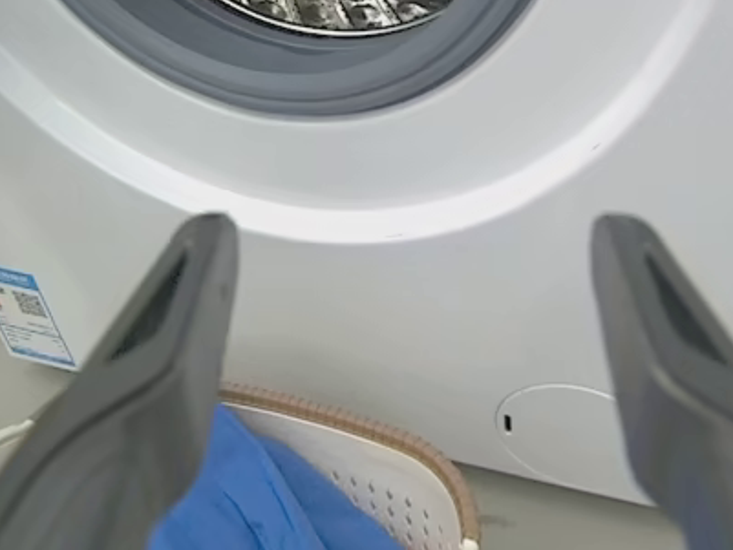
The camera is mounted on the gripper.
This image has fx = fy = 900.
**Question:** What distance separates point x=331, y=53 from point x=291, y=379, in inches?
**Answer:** Straight line: 10.4in.

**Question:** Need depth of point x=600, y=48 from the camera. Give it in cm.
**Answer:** Around 43.3cm.

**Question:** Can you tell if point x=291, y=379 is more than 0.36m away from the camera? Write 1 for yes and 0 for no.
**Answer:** 1

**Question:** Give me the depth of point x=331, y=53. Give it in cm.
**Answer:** Depth: 51.9cm.

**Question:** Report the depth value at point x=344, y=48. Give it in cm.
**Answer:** I'd say 51.6cm.

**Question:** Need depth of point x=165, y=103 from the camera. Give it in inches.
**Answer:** Its depth is about 22.1in.

